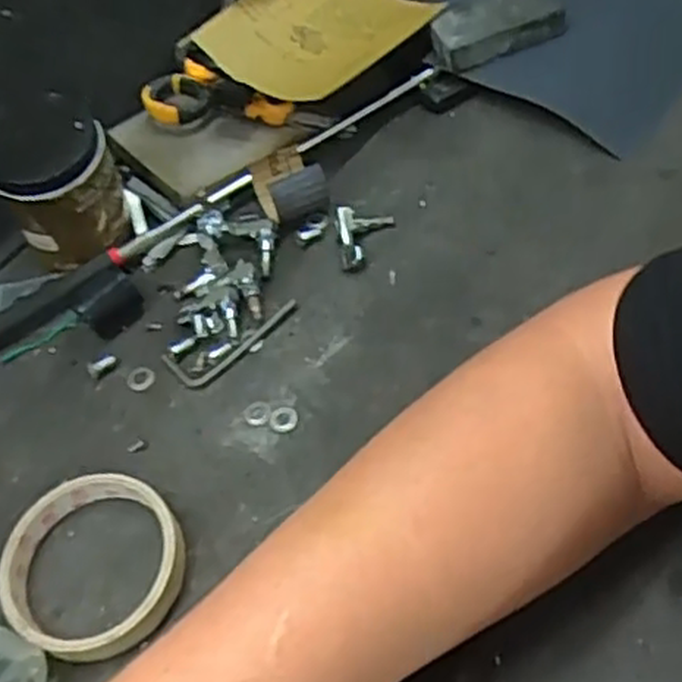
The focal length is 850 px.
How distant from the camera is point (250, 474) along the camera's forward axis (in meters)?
0.440

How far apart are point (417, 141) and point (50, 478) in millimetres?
310

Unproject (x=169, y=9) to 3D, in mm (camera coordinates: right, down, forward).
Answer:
(-124, -239, 603)

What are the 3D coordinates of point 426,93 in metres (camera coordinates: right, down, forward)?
(0.057, -0.167, 0.567)

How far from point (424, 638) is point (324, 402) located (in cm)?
16.2

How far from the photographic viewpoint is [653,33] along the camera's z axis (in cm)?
57.0

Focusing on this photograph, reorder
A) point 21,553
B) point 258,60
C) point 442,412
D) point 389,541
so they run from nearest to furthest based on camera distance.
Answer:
point 389,541, point 442,412, point 21,553, point 258,60

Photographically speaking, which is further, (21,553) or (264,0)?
(264,0)

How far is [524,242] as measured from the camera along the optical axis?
504 mm

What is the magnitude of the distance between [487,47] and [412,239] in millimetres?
147

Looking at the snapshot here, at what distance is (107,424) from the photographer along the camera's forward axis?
472 millimetres

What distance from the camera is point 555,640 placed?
1.245 ft

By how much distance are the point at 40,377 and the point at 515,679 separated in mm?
305

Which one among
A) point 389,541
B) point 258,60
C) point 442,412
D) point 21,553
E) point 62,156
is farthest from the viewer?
point 258,60

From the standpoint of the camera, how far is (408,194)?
0.531 meters

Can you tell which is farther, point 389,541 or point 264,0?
point 264,0

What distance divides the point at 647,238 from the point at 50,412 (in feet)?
1.175

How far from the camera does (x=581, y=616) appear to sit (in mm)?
383

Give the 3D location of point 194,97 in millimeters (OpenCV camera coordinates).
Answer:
(-99, -164, 566)

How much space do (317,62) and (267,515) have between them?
30.0cm

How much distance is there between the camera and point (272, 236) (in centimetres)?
51.9

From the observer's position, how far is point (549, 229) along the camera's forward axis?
509 millimetres

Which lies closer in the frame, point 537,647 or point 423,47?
point 537,647
